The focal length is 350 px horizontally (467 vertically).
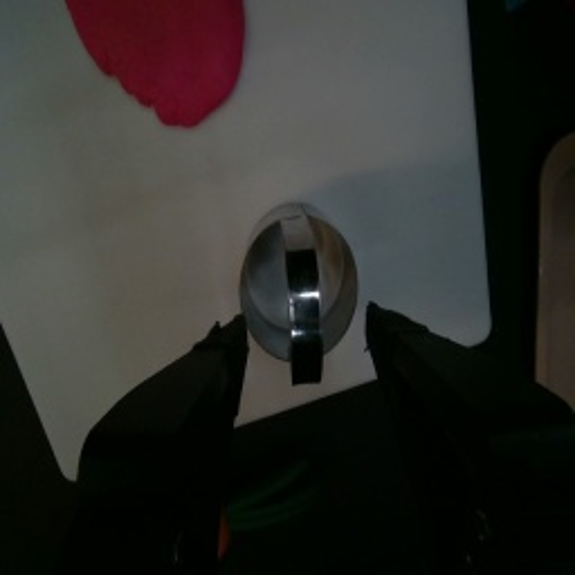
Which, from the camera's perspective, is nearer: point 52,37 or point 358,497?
point 52,37

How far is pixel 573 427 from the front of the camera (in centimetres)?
7.1

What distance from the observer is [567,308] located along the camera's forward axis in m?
0.195

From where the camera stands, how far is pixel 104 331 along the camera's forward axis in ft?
0.633

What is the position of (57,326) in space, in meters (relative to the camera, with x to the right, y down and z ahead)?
(-0.125, 0.016, 0.190)

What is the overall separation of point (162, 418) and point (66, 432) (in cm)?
16.7

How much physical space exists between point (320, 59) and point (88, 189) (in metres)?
0.125

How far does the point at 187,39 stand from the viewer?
16.5 cm

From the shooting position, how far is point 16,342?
19.1 centimetres

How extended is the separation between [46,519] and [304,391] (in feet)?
0.574

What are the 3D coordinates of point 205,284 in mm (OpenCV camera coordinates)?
(-44, -1, 191)

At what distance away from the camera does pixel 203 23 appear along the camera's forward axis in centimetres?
16.3

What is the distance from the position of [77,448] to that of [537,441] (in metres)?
0.227

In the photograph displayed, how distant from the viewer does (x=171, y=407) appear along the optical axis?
3.22 inches

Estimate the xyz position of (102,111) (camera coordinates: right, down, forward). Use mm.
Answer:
(-89, -64, 168)

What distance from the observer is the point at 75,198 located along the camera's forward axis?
17.6 cm

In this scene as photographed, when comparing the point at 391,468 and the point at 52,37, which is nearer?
the point at 52,37

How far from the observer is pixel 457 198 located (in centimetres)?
18.5

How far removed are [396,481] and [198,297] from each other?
0.153m

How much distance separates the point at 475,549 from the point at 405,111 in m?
0.148
